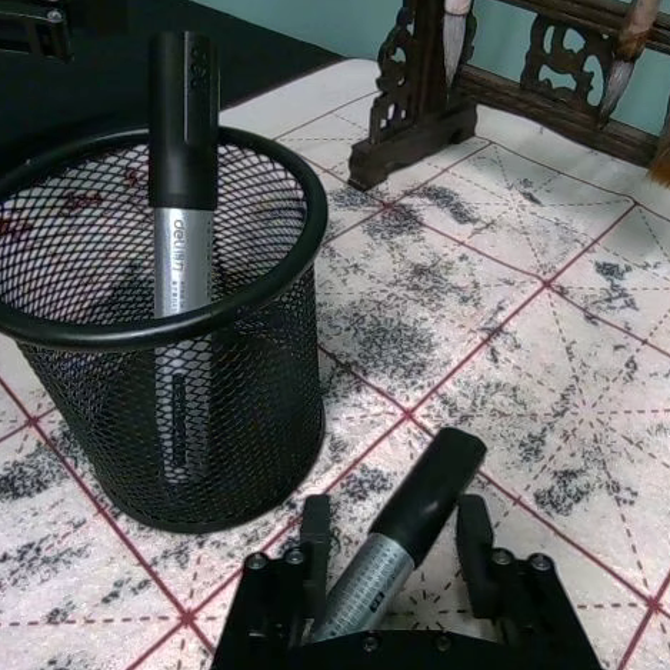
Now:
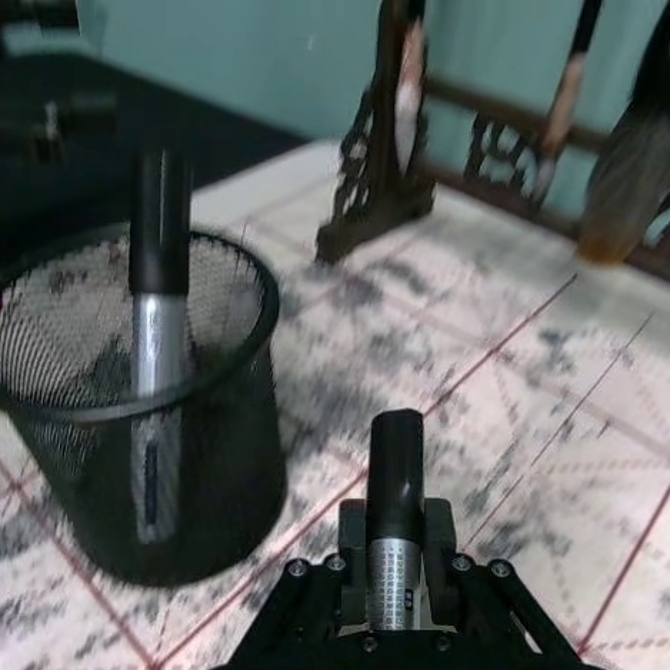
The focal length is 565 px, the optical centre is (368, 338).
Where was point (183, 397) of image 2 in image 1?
[214, 323]
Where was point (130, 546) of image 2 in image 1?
[157, 487]
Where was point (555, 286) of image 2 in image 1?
[613, 214]
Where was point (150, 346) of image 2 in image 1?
[175, 265]
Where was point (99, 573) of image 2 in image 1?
[124, 515]
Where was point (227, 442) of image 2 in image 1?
[265, 374]
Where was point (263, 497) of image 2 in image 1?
[301, 437]
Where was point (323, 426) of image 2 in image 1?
[362, 361]
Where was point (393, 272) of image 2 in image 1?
[433, 199]
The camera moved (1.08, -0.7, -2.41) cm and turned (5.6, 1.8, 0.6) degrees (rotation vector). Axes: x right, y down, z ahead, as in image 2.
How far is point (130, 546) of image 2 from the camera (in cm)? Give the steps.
Same point in image 1: (157, 487)
Lens distortion: small
With the camera's turn undone = (157, 487) rotated by (-5.6, -1.8, -0.6) degrees = (131, 553)
Parallax in y = 553 - 546 = 7 px, too small to triangulate
Estimated depth ~ 18.0 cm
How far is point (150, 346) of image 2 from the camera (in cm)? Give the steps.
Same point in image 1: (175, 265)
Lens distortion: small
With the camera's turn undone = (175, 265) rotated by (-5.6, -1.8, -0.6) degrees = (156, 322)
Parallax in y = 322 - 346 = -24 px
Pixels from centre = 322 - 338 = -16 px
Depth = (focal length * move down - pixels from centre * move ahead) / parallax = (565 * (-0.7) - (-16) * (-2.41)) / (-24) = (-395.5 - 38.56) / (-24) = -434.06 / (-24) = 18.1 cm
